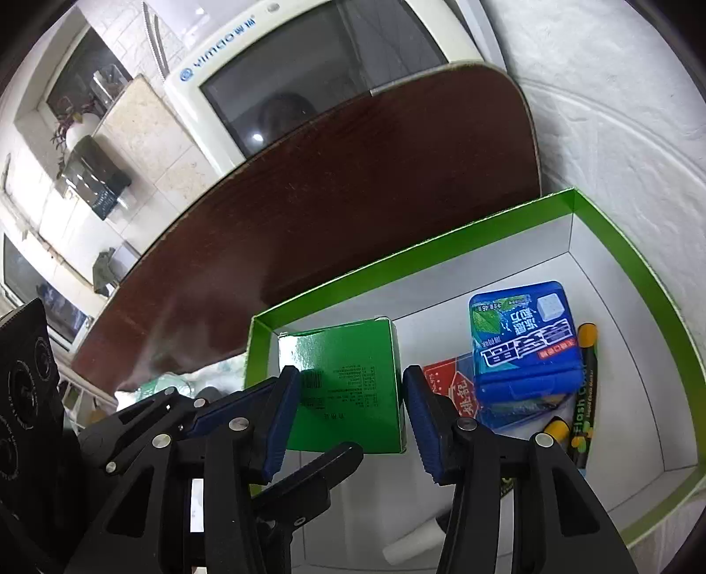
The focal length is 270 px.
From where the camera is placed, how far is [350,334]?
0.119 m

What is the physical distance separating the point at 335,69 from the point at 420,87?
6.8cm

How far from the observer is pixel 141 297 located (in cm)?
21.0

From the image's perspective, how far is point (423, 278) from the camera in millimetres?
195

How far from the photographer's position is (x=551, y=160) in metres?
0.146

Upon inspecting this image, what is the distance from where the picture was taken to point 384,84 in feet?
0.359

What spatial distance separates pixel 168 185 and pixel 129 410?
762 millimetres

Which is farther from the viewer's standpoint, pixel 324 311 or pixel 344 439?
pixel 324 311

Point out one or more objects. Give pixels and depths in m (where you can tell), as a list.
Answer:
- green-rimmed white tray [441,247]: 0.174 m
- blue gum box [521,335]: 0.105 m
- green box [348,389]: 0.114 m
- red pack [446,389]

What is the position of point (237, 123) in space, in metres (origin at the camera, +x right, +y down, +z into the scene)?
(-0.083, -0.129, 0.153)

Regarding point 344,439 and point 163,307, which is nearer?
point 344,439

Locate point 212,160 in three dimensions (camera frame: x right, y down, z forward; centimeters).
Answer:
(-10.8, -11.0, 17.1)

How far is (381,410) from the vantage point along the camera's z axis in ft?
0.354

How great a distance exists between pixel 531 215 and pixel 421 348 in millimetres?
132

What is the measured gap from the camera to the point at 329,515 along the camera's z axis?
0.516ft

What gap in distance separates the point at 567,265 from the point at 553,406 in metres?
0.129

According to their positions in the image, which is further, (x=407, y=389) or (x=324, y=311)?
(x=324, y=311)

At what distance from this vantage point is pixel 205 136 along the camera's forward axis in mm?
157
